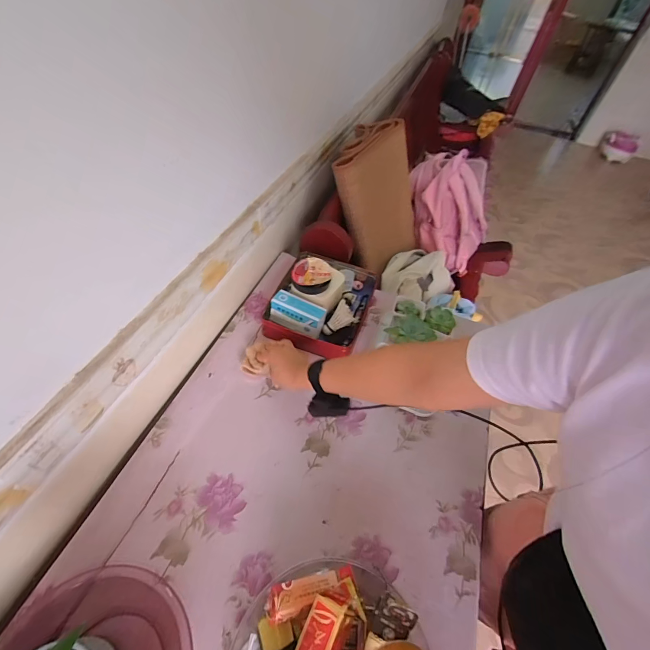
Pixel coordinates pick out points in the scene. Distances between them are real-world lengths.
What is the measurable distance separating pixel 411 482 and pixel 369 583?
0.17m

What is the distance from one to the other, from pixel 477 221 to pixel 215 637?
1456mm

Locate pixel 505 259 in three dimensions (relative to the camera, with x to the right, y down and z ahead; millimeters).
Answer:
(706, -255, 1325)

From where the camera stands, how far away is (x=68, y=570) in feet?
1.56

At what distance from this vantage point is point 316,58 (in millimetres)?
1454

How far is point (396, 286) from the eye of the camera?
110.8 cm

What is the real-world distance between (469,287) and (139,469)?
4.336 ft

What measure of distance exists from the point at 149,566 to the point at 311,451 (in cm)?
29.0

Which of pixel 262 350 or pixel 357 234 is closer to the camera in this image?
pixel 262 350

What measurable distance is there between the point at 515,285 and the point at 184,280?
2060 mm

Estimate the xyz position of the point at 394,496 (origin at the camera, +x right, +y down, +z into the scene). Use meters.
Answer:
(0.122, 0.299, 0.591)

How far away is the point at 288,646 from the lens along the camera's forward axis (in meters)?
0.43

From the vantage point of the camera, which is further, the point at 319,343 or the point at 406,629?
the point at 319,343

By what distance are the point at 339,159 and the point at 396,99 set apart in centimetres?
130.3

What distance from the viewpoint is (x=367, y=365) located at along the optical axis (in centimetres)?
49.4

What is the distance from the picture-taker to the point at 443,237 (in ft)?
4.12

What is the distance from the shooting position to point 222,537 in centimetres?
53.2

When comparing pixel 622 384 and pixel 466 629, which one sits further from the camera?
pixel 466 629

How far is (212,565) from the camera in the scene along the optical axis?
51.0 cm

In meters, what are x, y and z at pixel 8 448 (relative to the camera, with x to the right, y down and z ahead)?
(-0.358, 0.140, 0.382)

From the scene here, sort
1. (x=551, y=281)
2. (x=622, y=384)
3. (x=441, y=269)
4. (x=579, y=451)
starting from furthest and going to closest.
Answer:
1. (x=551, y=281)
2. (x=441, y=269)
3. (x=579, y=451)
4. (x=622, y=384)

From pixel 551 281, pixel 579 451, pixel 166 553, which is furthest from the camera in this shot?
pixel 551 281

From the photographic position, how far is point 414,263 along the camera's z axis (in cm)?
114.8
